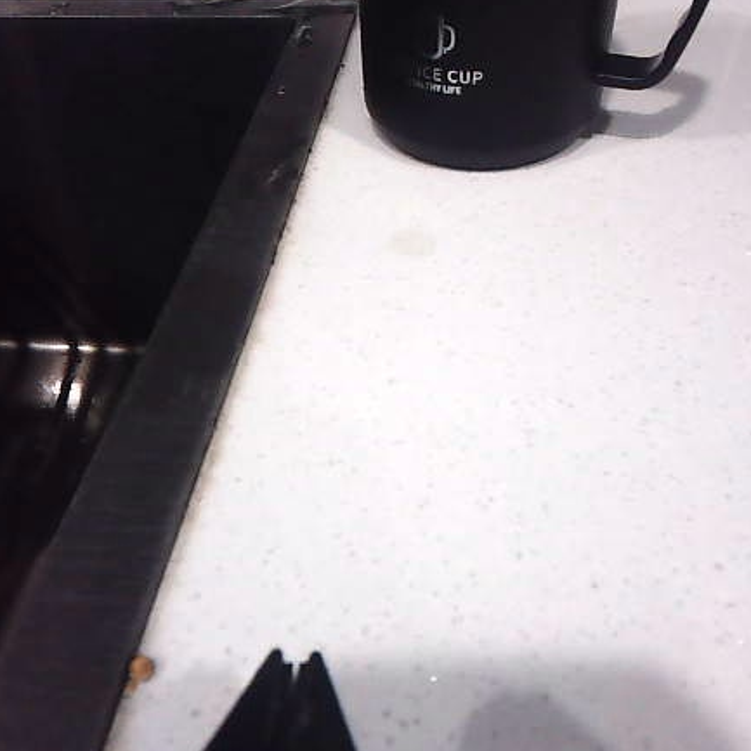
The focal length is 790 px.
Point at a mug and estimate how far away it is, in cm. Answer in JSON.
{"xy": [489, 59], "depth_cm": 23.9}
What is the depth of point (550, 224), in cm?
24.2
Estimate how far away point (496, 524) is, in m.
0.166
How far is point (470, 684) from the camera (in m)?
0.142
